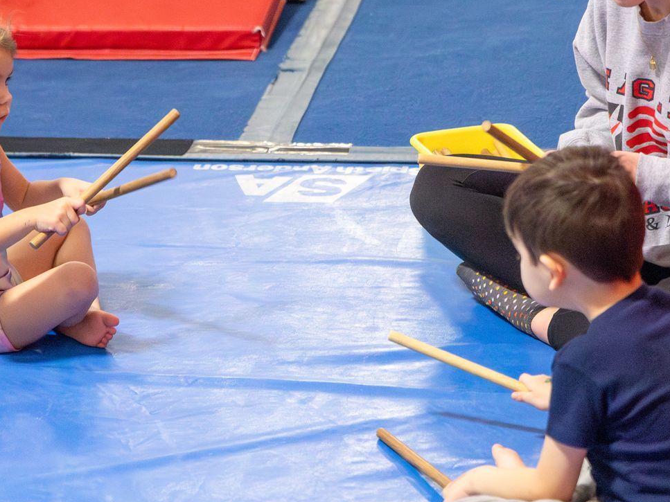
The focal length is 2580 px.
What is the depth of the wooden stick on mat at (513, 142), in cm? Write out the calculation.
Edge pixels: (482, 122), (538, 160)
Physical span ≈ 10.6 cm
Span in the image = √((538 − 482)² + (160 − 122)²) = 68 px
Depth = focal length × physical span ÷ span in the image = 2580 × 10.6 ÷ 68 = 402.2 cm
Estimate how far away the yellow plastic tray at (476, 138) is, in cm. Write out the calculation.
Edge pixels: (408, 141), (542, 149)
Physical span ≈ 29.2 cm
Span in the image = √((542 − 408)² + (149 − 141)²) = 134 px
Depth = focal length × physical span ÷ span in the image = 2580 × 29.2 ÷ 134 = 562.2 cm
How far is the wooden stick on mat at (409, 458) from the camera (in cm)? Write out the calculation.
Edge pixels: (377, 429), (447, 485)
Physical span ≈ 14.5 cm
Span in the image = √((447 − 377)² + (485 − 429)²) = 90 px
Depth = focal length × physical span ÷ span in the image = 2580 × 14.5 ÷ 90 = 415.7 cm
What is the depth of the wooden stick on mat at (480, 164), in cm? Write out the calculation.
Edge pixels: (417, 158), (527, 167)
Physical span ≈ 18.1 cm
Span in the image = √((527 − 417)² + (167 − 158)²) = 110 px
Depth = focal length × physical span ÷ span in the image = 2580 × 18.1 ÷ 110 = 424.5 cm
